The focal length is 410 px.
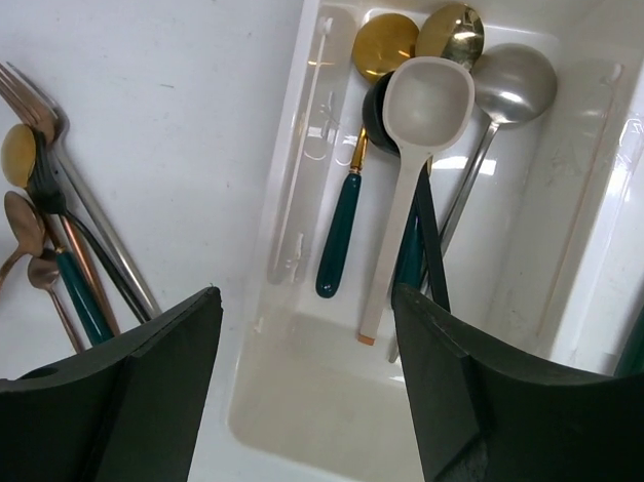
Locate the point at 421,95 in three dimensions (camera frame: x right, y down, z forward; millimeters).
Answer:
(54, -79, 219)

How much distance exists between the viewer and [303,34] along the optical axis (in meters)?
0.176

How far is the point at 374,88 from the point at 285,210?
0.290 ft

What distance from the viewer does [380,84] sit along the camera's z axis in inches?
8.75

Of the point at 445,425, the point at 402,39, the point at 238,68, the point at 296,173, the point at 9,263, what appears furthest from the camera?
the point at 9,263

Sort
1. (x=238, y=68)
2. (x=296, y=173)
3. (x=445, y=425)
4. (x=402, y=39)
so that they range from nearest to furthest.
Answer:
(x=445, y=425)
(x=296, y=173)
(x=402, y=39)
(x=238, y=68)

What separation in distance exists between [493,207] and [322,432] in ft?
0.554

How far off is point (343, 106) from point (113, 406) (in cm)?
23.0

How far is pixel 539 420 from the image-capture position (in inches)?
1.99

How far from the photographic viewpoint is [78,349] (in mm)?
308

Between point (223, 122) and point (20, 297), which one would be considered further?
point (20, 297)

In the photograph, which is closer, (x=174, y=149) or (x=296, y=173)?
(x=296, y=173)

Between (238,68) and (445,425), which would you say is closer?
(445,425)

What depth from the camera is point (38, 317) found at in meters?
0.315

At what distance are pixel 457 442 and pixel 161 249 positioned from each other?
0.261 meters

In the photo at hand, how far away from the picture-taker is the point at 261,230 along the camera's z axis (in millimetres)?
187

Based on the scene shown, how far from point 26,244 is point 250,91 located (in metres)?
0.201

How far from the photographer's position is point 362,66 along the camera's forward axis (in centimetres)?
24.8

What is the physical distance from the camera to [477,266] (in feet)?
0.849

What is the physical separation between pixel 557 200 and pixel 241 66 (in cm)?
21.0

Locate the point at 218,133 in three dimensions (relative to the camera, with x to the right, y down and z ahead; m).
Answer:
(-0.072, -0.074, 0.280)

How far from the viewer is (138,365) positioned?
82 mm

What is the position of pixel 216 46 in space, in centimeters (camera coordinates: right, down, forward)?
(-7.2, -13.2, 27.4)
